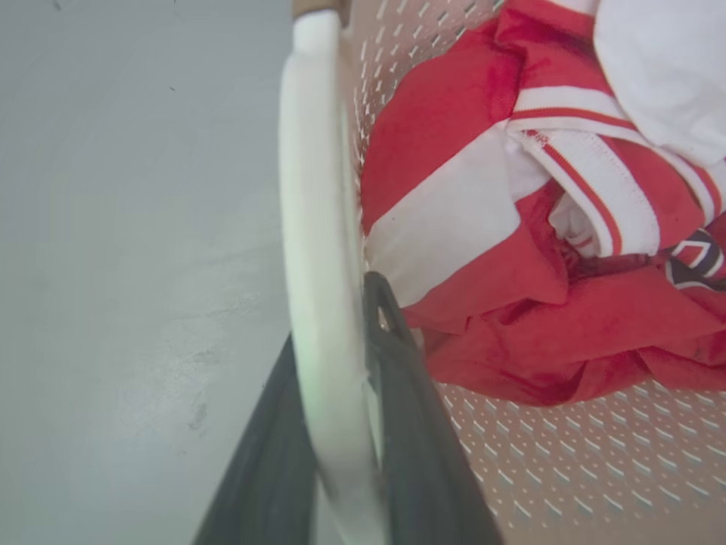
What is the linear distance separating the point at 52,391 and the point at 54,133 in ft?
0.592

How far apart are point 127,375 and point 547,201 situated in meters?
0.282

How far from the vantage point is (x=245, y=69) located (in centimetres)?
23.9

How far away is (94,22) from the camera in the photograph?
244 mm

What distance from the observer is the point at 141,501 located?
0.843 feet

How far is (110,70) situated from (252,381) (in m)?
0.235

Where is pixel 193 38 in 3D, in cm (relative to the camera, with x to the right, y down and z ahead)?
(-11.5, -15.9, 24.2)

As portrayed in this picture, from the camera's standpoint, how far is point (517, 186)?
0.190 meters

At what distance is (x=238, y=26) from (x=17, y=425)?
12.55 inches

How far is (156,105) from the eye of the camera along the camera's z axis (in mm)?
245

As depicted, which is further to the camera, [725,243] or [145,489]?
[145,489]

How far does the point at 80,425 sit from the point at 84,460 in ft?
0.087

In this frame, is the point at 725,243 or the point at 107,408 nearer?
the point at 725,243

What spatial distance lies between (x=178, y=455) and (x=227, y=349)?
85 millimetres

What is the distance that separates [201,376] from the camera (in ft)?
0.799

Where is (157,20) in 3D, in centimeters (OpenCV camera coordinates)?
(-14.1, -17.3, 24.2)

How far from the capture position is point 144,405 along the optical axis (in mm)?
248

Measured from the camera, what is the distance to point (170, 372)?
0.802ft

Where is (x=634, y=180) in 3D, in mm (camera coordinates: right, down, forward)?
(127, -43, 170)

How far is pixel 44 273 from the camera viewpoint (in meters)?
0.247
